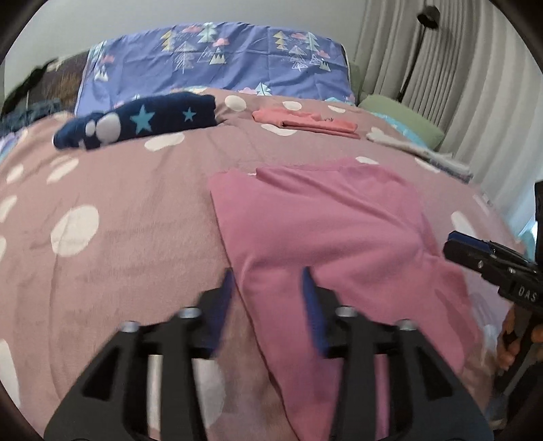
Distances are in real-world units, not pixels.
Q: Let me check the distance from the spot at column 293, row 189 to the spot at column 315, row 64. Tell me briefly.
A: About 43.1 inches apart.
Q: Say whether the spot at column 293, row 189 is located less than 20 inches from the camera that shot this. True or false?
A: true
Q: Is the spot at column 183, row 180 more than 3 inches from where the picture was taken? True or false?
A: true
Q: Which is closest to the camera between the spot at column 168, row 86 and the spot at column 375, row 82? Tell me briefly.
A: The closer one is the spot at column 168, row 86.
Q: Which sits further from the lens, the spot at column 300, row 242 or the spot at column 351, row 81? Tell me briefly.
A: That's the spot at column 351, row 81.
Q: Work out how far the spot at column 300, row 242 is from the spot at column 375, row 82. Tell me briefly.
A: Roughly 59.4 inches in a straight line.
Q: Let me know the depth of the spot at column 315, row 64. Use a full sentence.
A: The camera is 35.3 inches from the spot at column 315, row 64.
